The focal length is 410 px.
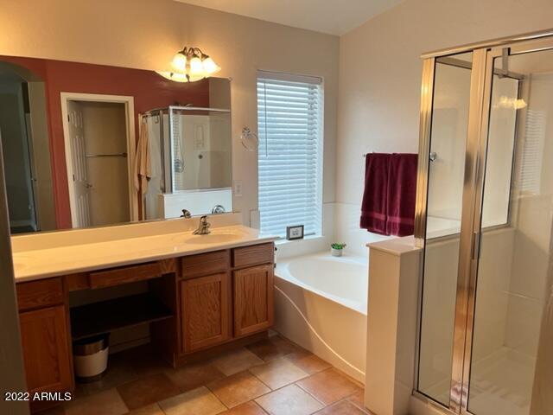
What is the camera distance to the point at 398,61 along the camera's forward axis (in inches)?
125

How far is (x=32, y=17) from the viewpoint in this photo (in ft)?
7.66

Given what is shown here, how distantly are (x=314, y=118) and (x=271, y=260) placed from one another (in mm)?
1484

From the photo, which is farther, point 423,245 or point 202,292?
point 202,292

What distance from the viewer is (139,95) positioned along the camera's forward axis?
8.98 ft

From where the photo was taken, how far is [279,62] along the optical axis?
3.33m

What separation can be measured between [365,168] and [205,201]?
134cm

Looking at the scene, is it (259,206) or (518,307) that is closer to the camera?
(518,307)

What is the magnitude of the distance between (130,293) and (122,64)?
1.54 m

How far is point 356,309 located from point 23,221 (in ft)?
6.69

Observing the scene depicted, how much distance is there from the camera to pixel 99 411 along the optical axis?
2219 millimetres

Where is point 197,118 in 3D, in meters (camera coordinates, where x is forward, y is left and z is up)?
(3.01, 0.58, 0.66)

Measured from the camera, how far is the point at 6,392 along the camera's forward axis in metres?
0.50

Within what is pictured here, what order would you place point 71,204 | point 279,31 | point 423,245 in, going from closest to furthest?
point 423,245 → point 71,204 → point 279,31

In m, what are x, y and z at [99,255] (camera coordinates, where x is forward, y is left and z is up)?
(2.36, 1.02, -0.28)

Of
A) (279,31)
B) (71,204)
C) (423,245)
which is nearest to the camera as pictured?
(423,245)

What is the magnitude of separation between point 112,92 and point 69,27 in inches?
16.7

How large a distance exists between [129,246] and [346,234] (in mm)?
1994

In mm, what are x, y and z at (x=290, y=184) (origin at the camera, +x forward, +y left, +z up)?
(3660, -127, 205)

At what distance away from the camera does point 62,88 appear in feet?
8.07

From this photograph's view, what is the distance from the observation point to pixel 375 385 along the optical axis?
7.15 feet

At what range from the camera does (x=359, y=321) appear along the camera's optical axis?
245 centimetres
